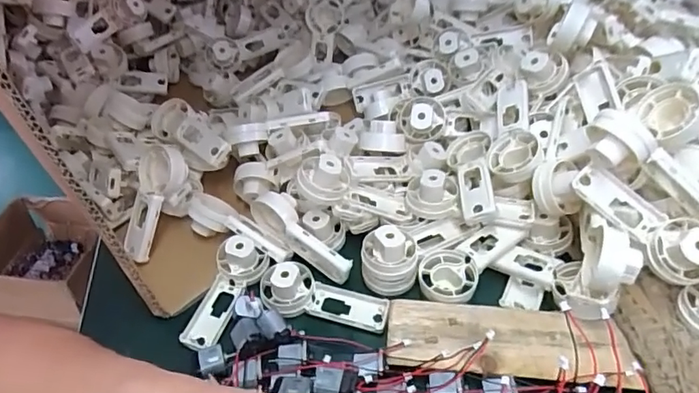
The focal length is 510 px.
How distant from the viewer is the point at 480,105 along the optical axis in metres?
0.426

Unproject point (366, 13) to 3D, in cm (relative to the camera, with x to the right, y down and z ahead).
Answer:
(1.9, -21.2, 58.4)

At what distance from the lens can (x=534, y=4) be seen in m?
0.466

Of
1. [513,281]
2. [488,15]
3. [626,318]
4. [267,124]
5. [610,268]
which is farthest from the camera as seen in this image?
[488,15]

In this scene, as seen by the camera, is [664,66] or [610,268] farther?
[664,66]

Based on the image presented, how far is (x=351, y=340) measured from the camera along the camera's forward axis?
1.143 ft

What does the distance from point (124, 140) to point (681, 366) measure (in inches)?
16.97

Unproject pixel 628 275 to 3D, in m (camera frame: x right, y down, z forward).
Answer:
(0.163, 0.046, 0.309)

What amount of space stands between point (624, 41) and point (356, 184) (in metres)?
0.252

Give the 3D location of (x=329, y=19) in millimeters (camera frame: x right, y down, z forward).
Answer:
(-22, -189, 539)

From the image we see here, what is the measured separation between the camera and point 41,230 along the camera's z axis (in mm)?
1199

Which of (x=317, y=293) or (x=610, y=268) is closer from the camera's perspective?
(x=610, y=268)

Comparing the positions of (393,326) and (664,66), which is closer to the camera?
(393,326)

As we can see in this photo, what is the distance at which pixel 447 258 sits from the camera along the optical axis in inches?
14.65

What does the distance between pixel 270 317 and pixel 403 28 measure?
1.086ft

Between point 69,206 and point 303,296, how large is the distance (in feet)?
3.284

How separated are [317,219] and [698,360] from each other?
0.835 feet

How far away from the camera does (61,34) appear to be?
51.5cm

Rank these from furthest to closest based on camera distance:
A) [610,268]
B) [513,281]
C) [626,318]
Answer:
1. [513,281]
2. [626,318]
3. [610,268]

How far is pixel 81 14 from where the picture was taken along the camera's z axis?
54.0cm

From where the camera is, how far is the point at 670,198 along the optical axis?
36.0 centimetres

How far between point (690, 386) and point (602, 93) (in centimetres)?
20.4

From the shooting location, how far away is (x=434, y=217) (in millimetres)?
389
